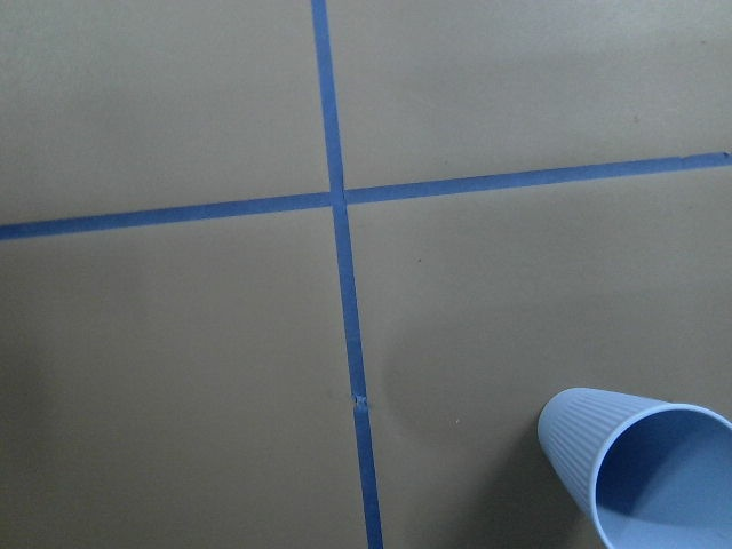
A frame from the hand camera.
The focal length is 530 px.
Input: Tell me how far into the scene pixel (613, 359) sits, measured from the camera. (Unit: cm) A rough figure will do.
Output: About 36 centimeters
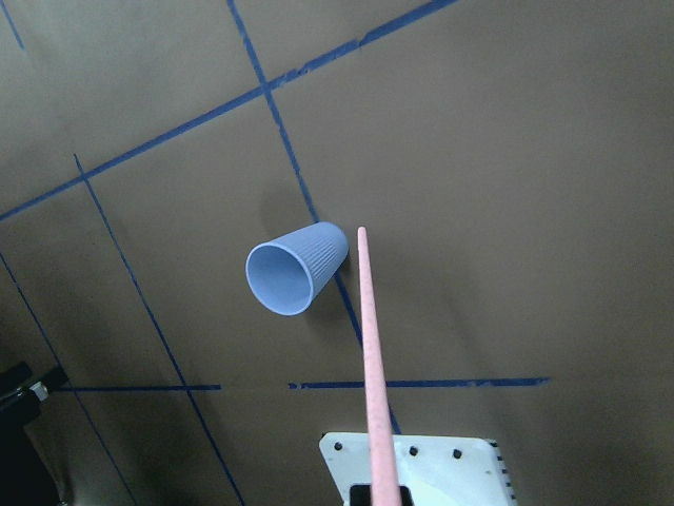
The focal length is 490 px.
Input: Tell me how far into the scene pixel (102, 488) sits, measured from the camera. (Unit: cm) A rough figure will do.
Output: About 123 centimeters
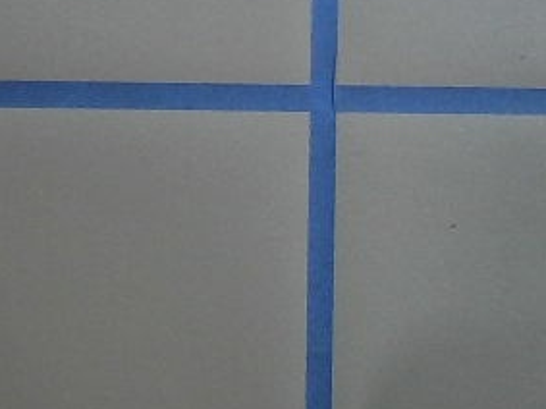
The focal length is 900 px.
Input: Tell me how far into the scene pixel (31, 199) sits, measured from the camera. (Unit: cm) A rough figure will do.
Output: About 34 centimeters
